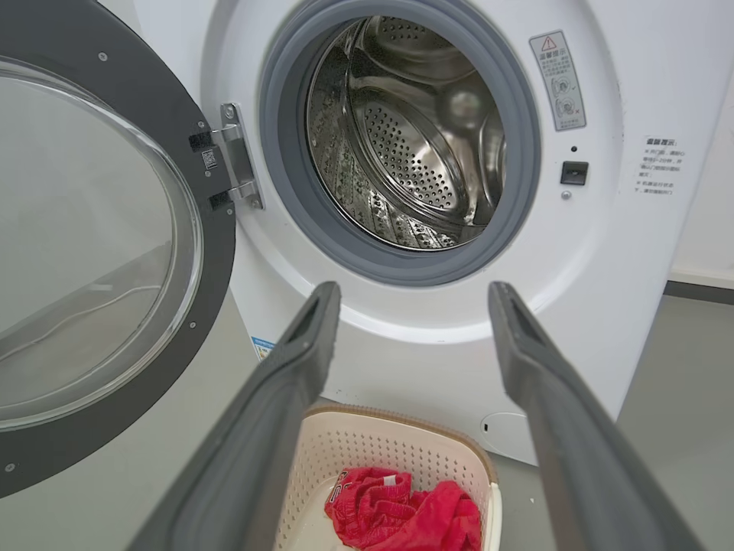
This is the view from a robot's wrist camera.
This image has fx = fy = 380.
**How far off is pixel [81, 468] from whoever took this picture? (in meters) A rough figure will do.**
0.72

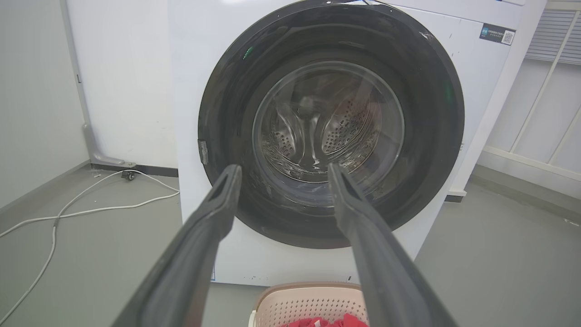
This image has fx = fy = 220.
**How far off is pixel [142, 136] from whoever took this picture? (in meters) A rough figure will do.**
1.06

